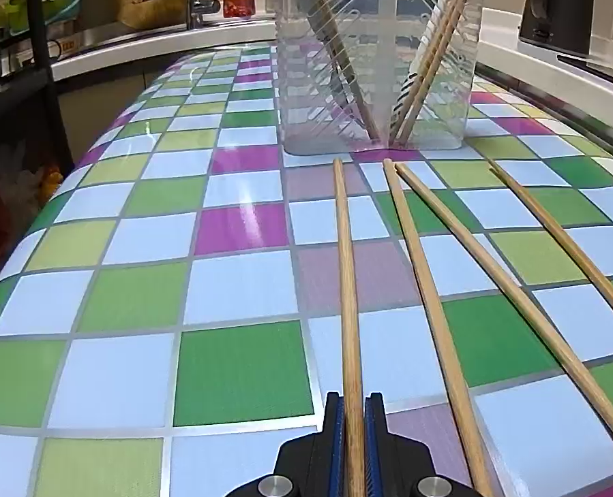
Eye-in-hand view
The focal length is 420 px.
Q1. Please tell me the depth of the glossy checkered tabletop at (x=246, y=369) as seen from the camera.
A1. 143 mm

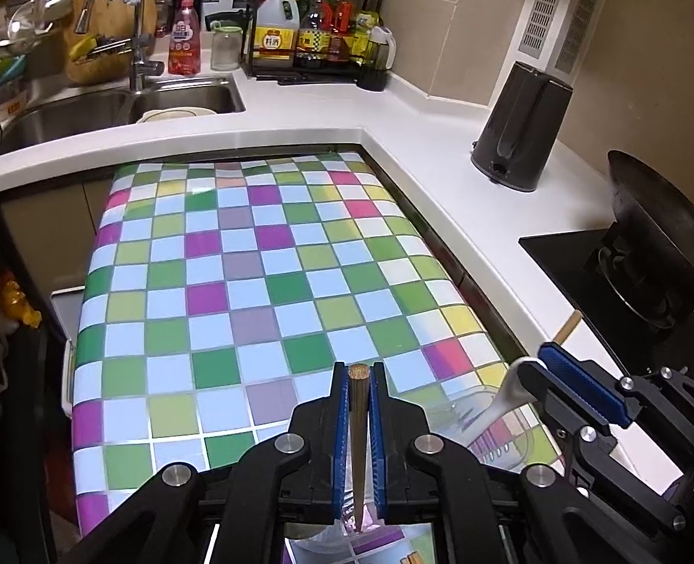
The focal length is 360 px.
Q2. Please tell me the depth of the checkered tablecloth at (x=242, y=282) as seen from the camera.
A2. 431 mm

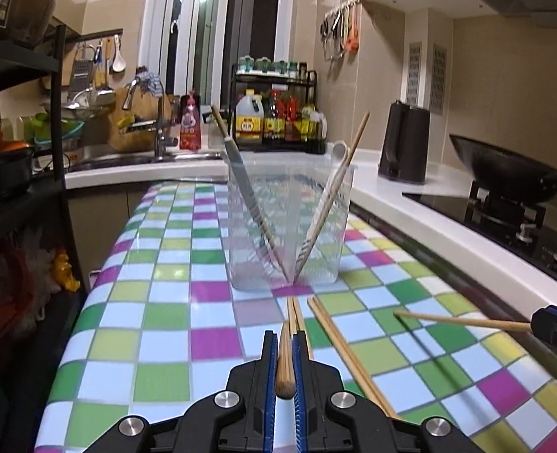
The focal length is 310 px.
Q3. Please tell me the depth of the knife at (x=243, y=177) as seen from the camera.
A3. 324 mm

